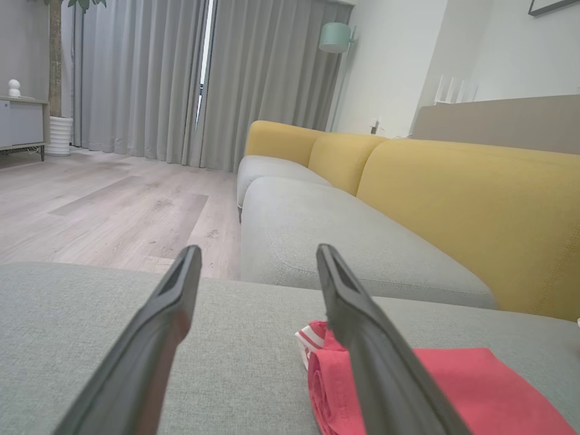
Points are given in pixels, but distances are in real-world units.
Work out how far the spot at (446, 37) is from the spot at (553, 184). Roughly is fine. 1.5 metres.
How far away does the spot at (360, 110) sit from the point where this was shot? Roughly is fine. 2.8 metres.
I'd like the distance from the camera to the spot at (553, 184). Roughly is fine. 0.7 metres.
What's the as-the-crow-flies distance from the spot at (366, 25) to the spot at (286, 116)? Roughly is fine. 1.2 metres.
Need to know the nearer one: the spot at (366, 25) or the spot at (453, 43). The spot at (453, 43).
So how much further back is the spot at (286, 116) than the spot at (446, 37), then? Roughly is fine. 1.8 metres.
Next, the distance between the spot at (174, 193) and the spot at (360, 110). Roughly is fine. 1.8 metres.
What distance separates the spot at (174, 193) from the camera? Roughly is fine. 2.2 metres.
